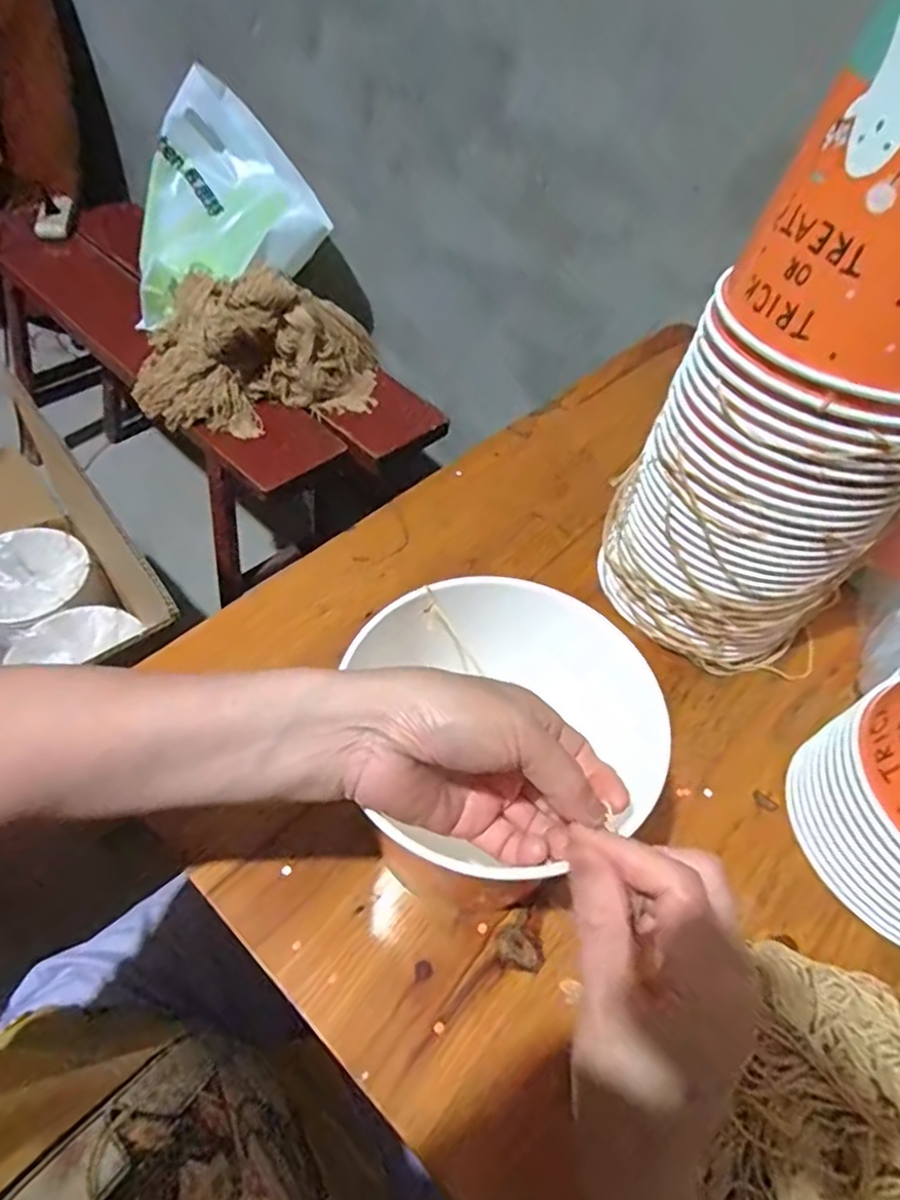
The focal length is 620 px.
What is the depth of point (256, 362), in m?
0.858
